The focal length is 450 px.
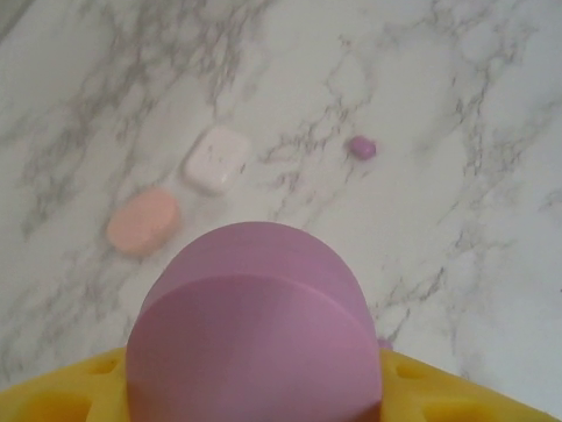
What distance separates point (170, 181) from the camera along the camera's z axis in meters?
0.385

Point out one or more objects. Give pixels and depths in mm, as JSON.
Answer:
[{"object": "desk", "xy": [486, 97], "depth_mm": 389}, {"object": "purple case", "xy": [254, 381], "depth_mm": 63}, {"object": "earbud", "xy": [361, 147], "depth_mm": 371}]

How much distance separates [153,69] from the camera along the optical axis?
44.0 cm

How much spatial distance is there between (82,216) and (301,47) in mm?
252

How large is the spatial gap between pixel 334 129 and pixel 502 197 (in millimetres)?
140

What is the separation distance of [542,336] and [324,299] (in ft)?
0.999

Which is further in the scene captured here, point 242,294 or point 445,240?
point 445,240

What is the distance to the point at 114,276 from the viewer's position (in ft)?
1.160

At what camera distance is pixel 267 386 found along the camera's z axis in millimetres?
64

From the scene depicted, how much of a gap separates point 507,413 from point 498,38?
1.385ft

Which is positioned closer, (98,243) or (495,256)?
(495,256)

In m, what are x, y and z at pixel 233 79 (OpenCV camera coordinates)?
(-0.045, -0.121, 0.424)

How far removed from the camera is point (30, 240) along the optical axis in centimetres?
37.5

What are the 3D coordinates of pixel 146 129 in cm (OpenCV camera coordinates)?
(-12.3, -7.4, 41.1)

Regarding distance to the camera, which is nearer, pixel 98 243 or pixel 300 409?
pixel 300 409

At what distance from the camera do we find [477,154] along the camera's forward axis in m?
0.368

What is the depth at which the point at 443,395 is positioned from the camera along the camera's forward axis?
6.7cm

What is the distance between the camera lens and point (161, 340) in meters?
0.064
